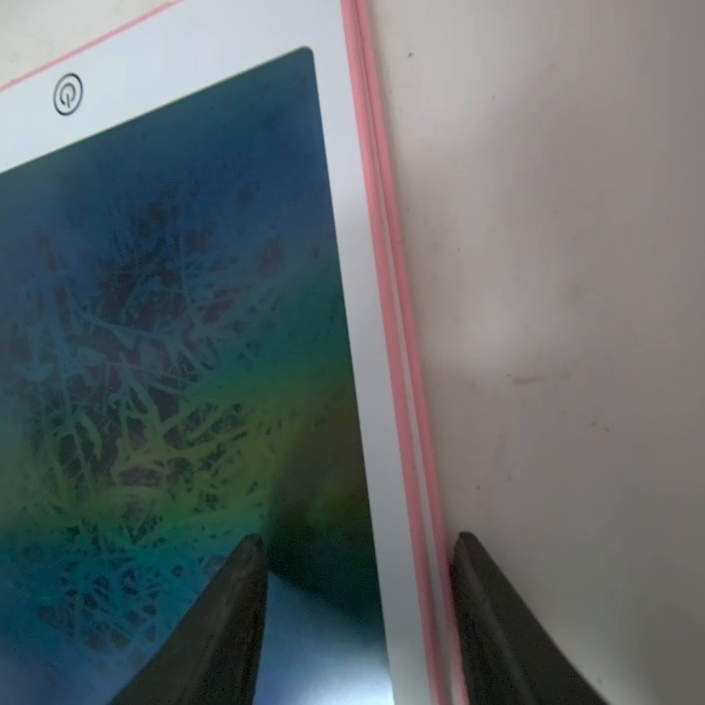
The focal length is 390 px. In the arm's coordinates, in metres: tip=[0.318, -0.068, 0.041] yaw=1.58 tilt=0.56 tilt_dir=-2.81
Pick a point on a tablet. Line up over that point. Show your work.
Tablet: at (168, 390)
Spot straight below the gripper: (363, 566)
Offset right in the image ~ -0.053 m
Offset up in the image ~ 0.039 m
Image right, in the arm's axes = (cos(yaw), sin(yaw)) = (cos(1.58), sin(1.58)) = (-0.009, 1.000)
Image up, in the arm's axes = (-sin(yaw), cos(yaw)) = (-1.000, -0.009)
Move = offset right * image right + offset up * image up = -0.053 * (-0.009, 1.000) + 0.039 * (-1.000, -0.009) = (-0.039, -0.053) m
Target = tip + move = (0.318, -0.068) + (-0.039, -0.053) = (0.279, -0.121) m
Distance to move = sqrt((-0.039)**2 + (-0.053)**2) = 0.066 m
Lined up before the move (within 0.02 m)? 0.066 >= 0.02, so no
